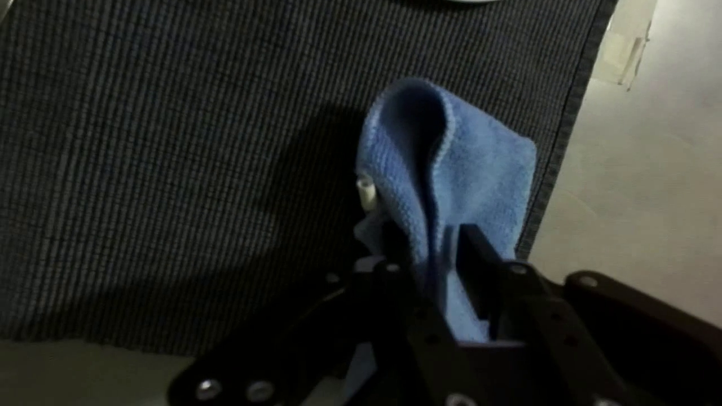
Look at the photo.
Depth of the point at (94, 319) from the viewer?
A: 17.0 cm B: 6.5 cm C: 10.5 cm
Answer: A
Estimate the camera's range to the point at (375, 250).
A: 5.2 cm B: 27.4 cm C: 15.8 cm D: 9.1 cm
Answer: C
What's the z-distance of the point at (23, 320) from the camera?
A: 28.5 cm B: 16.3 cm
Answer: B
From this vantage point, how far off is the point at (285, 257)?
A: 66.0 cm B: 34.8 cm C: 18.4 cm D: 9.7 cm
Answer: C
